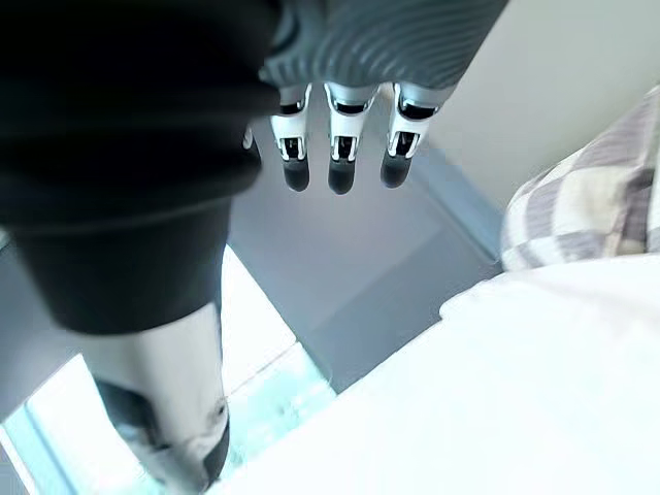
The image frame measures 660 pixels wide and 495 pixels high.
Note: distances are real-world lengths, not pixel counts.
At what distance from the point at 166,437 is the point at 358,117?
0.475 ft

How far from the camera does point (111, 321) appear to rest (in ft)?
0.16

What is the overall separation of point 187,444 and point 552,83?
0.80 metres

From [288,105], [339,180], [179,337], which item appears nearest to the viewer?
[179,337]

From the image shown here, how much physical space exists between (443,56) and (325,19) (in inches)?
1.40

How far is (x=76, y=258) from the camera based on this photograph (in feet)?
0.15

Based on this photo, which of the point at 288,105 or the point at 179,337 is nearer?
the point at 179,337

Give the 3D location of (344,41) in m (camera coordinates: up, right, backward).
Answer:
(0.049, 0.005, -0.070)

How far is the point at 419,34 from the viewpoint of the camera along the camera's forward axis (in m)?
0.07

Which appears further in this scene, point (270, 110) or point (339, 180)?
point (339, 180)

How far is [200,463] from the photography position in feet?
0.26

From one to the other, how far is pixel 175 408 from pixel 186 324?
0.070 ft

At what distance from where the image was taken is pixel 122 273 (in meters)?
0.05

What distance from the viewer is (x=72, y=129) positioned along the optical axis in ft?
0.14

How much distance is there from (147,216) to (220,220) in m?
0.02

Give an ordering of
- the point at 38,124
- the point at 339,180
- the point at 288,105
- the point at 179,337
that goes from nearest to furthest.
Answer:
the point at 38,124 < the point at 179,337 < the point at 288,105 < the point at 339,180

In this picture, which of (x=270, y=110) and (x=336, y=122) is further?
(x=336, y=122)

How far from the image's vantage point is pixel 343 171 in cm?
18.6

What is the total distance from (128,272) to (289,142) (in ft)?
0.44

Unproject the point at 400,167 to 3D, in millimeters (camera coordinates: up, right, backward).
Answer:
(54, 47, -184)

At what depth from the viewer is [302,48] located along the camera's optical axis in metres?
0.07

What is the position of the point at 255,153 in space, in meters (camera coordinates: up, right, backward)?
(0.024, -0.015, -0.069)

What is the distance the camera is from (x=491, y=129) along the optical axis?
2.566 ft
